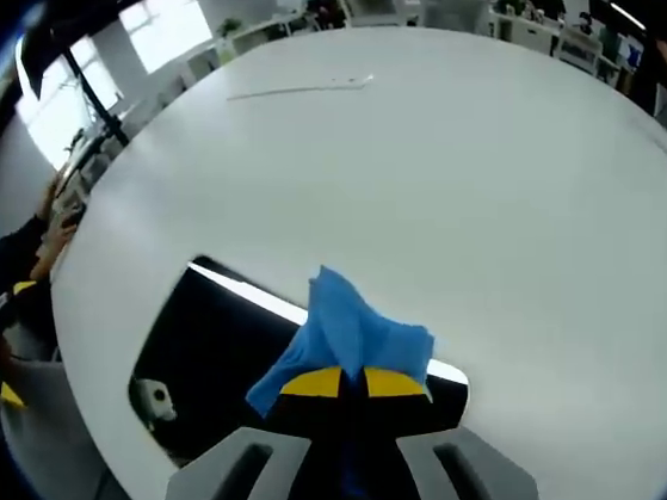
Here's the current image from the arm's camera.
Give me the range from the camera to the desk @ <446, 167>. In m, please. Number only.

0.194

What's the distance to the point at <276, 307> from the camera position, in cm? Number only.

15.8

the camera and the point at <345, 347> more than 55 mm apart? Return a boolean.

true

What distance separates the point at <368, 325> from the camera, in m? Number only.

0.114

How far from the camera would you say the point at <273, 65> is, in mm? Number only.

497

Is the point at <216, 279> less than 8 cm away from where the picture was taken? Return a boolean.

false

